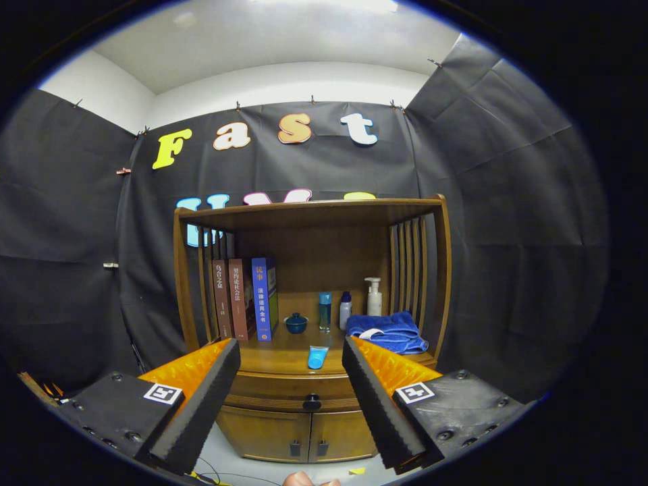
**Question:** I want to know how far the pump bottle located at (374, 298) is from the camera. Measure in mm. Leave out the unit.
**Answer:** 621

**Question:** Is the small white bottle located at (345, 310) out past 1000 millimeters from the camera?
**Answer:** no

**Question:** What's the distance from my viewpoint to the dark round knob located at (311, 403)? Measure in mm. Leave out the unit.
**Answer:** 322

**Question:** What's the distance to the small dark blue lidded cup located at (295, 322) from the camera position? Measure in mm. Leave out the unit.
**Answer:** 591

